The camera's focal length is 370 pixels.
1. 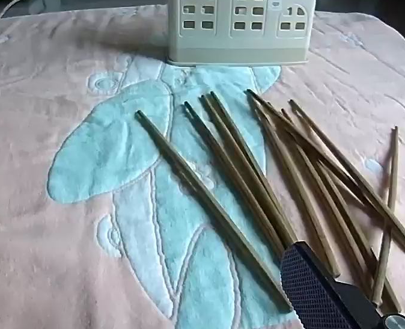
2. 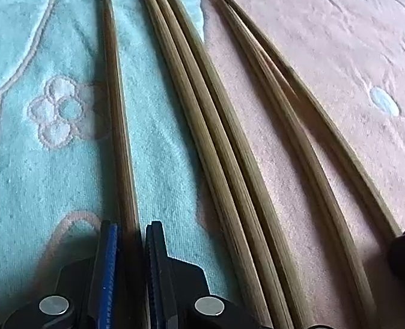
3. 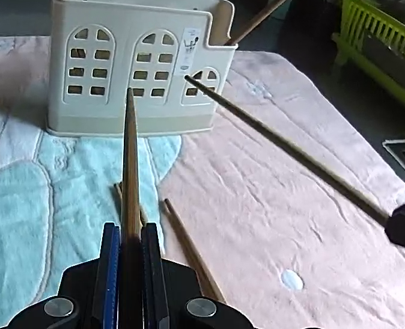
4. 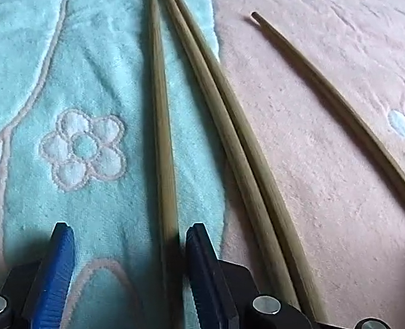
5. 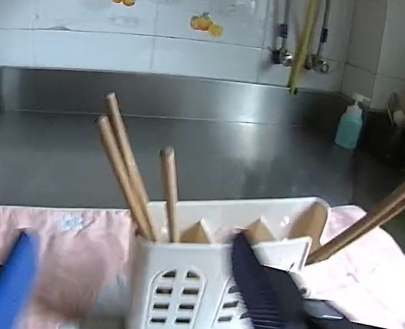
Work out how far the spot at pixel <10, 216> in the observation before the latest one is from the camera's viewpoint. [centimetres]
Estimated at 12.5 cm.
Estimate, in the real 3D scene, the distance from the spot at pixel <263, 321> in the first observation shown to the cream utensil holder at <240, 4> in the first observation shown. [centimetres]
About 34.8 cm apart.
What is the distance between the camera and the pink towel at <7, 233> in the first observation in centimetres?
About 24.0 cm from the camera.
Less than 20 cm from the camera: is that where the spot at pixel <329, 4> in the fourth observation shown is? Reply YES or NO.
NO
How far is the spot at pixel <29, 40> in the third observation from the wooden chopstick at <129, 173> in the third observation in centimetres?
The distance is about 47.4 cm.
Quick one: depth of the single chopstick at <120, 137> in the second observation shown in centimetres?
That's 14.8 cm.
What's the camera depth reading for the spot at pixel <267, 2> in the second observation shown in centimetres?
I'd estimate 22.9 cm.
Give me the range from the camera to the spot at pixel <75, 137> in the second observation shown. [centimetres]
About 14.7 cm.
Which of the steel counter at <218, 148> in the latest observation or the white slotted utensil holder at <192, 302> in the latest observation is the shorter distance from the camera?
The white slotted utensil holder sits closer.
